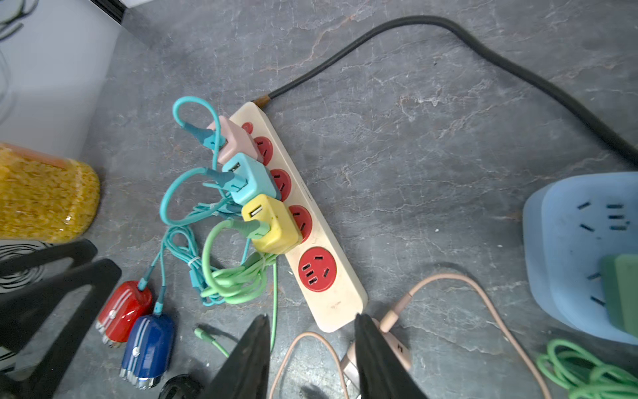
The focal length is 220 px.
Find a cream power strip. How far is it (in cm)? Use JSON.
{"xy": [329, 281], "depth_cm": 19.8}
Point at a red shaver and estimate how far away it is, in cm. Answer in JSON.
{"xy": [129, 304], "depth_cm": 28.3}
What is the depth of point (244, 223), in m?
0.147
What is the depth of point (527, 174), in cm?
18.6
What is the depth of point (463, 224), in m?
0.196
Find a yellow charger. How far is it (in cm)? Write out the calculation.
Location: (266, 209)
Endpoints: (256, 195), (284, 253)
Size in the image = √((284 − 256)² + (253 − 195)²) = 64 px
Physical size ≈ 5.0 cm
Depth = focal length × physical size / size in the image = 220 × 5.0 / 64 = 17.2 cm
